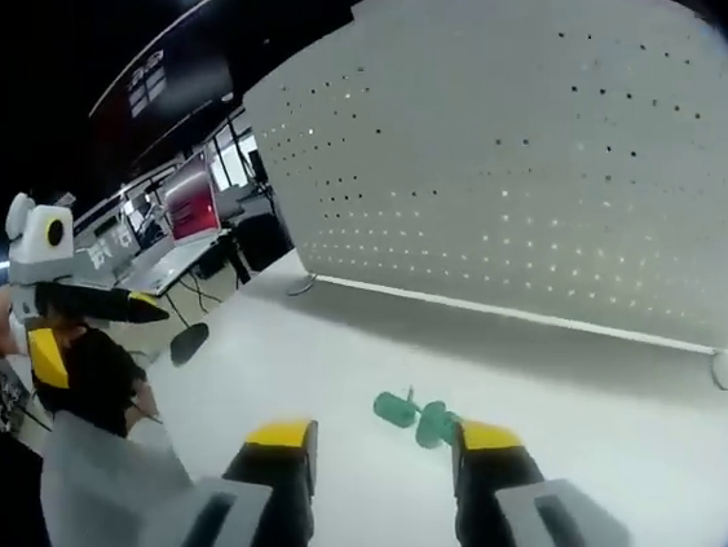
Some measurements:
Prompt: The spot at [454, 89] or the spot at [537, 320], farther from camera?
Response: The spot at [537, 320]

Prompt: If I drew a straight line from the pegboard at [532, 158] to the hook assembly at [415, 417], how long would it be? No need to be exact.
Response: 26 centimetres

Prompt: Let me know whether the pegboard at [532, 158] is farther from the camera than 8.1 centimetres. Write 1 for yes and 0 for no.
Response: 1

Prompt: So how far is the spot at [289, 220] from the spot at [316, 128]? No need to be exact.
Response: 19 centimetres

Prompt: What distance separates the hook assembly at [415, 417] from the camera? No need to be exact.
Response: 23 centimetres

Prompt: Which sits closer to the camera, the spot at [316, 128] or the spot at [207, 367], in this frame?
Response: The spot at [316, 128]

